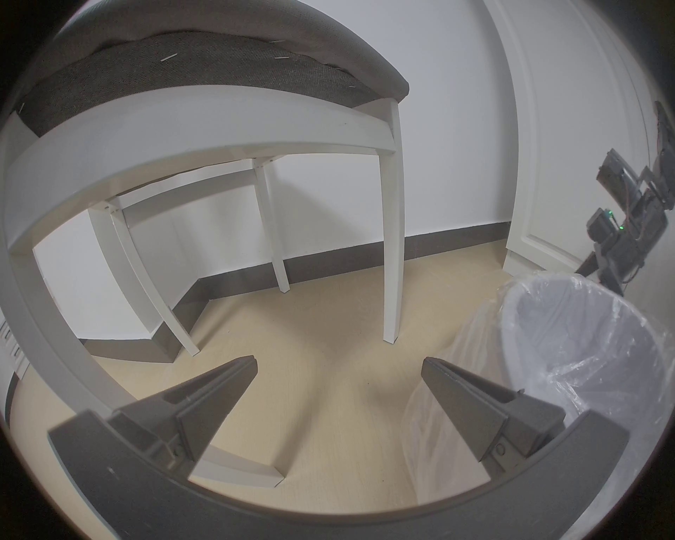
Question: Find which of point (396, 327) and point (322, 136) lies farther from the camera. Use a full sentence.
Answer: Looking at point (396, 327) and point (322, 136), the one further back is point (396, 327).

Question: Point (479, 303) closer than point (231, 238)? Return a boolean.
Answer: true

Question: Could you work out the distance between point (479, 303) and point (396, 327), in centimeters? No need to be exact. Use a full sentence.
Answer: Going straight from point (479, 303) to point (396, 327) covers 28 cm.

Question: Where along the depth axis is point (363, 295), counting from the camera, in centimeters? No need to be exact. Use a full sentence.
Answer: From the viewpoint of this photo, point (363, 295) is 52 cm away.

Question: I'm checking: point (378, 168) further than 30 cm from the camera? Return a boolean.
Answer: true

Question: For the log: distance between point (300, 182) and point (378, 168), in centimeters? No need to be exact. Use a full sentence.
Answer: The real-world distance between point (300, 182) and point (378, 168) is approximately 24 cm.

